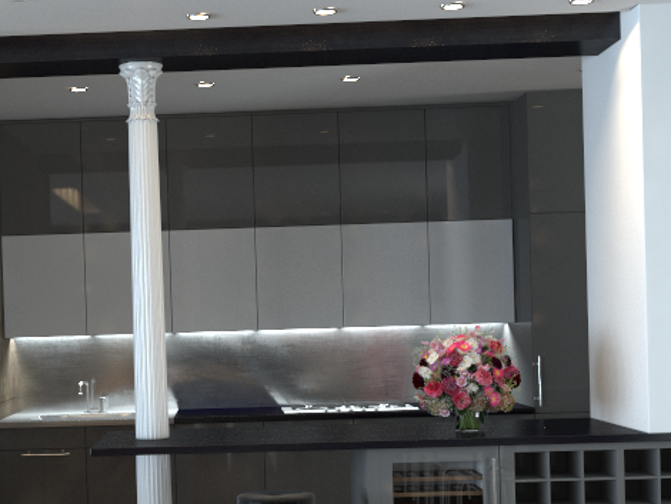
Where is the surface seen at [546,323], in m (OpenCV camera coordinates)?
(1.38, 0.48, 8.57)

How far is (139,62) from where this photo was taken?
655 cm

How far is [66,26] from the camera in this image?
242 inches

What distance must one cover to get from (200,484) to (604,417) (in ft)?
9.04

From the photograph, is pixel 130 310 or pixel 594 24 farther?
pixel 130 310

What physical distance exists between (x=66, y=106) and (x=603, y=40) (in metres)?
3.52

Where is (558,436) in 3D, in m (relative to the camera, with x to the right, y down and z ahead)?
(1.07, 0.89, 6.25)

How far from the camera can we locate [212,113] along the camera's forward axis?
8.93 metres

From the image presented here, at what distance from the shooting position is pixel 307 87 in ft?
26.7

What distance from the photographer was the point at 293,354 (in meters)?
9.21

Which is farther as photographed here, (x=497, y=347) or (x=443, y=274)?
(x=443, y=274)

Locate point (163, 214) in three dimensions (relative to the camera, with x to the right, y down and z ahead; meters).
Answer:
(-1.20, -0.26, 8.81)

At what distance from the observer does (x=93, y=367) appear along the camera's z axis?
29.8ft

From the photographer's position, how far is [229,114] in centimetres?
889

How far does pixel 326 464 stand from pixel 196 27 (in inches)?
131

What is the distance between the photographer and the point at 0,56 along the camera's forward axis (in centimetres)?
641

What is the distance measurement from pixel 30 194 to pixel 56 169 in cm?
25

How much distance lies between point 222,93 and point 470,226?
2.02 meters

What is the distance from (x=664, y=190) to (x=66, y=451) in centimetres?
418

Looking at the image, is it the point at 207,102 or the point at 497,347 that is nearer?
the point at 497,347

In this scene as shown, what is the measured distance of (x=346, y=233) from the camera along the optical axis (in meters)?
8.91
